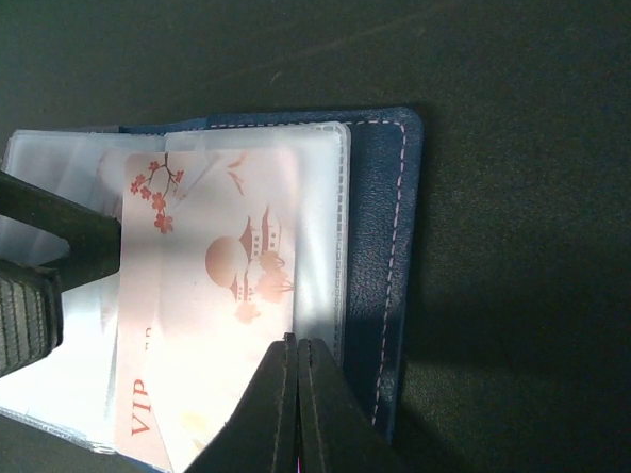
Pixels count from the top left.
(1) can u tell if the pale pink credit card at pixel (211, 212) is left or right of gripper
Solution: left
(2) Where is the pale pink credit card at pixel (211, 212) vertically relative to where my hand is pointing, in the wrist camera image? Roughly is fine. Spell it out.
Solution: twenty-six millimetres up
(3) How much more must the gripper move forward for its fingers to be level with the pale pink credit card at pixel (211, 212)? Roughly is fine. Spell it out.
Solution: twenty-five millimetres
